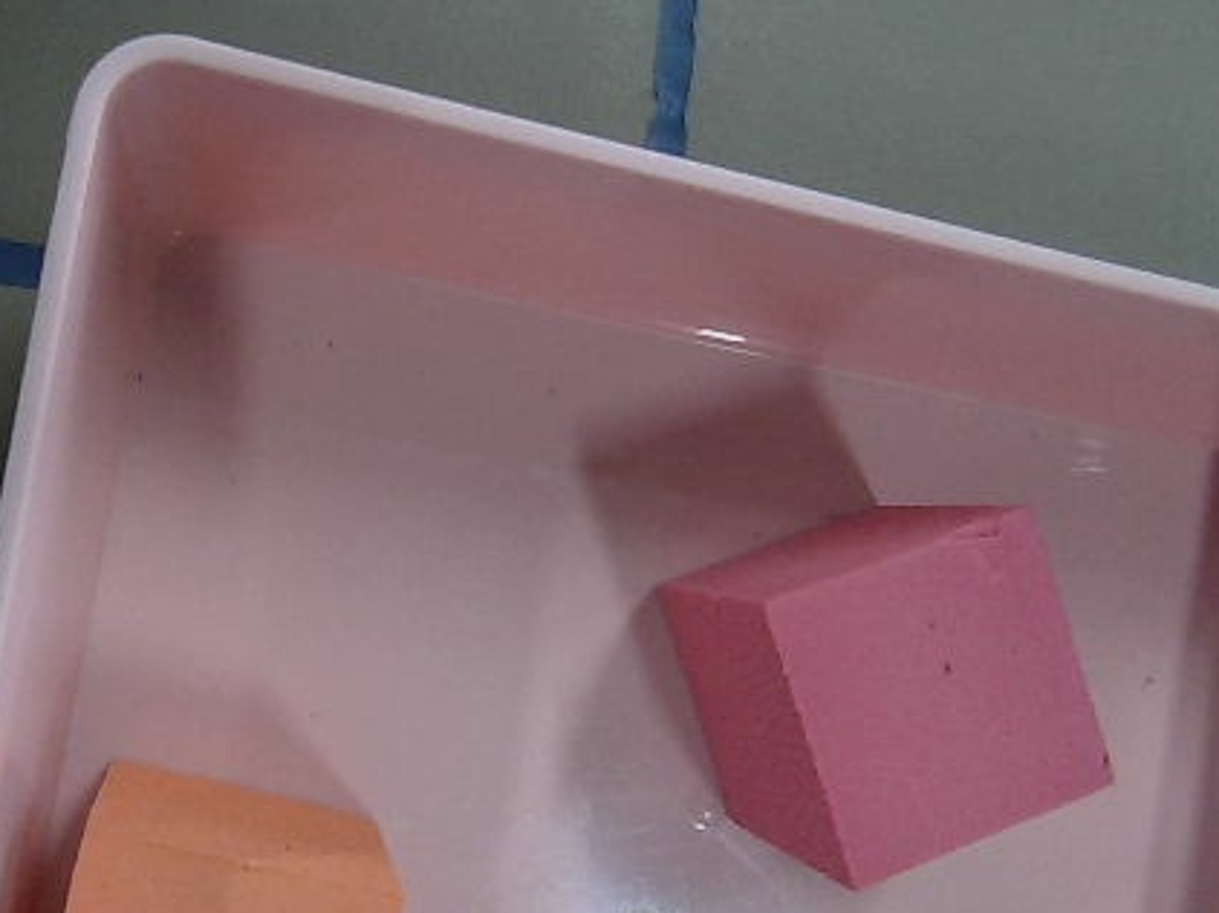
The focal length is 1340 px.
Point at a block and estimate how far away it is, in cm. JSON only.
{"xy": [876, 663], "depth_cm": 27.1}
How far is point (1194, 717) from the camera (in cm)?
35.3
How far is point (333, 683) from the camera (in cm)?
31.2
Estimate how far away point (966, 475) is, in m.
0.342
